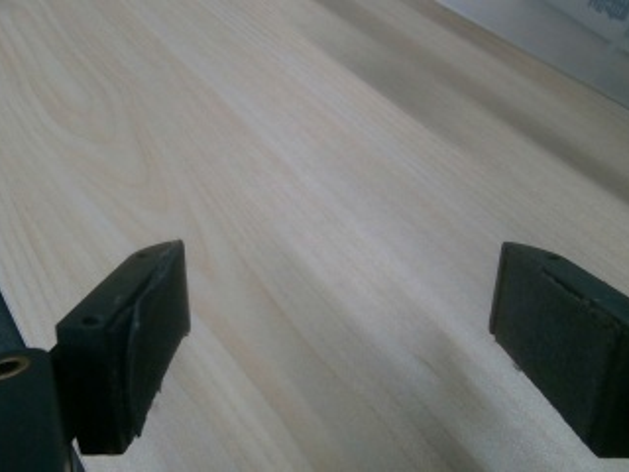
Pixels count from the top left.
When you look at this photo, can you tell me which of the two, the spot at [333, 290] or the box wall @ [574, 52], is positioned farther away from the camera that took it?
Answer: The box wall @ [574, 52].
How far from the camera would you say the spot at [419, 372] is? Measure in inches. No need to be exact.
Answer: Roughly 5 in.
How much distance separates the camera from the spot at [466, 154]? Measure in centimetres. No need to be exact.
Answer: Roughly 16 cm.
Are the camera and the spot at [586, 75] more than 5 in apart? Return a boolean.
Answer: True
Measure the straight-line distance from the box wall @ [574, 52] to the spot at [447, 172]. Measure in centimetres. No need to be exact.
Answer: Roughly 7 cm.
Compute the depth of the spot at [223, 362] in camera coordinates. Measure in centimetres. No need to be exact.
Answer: Roughly 13 cm.
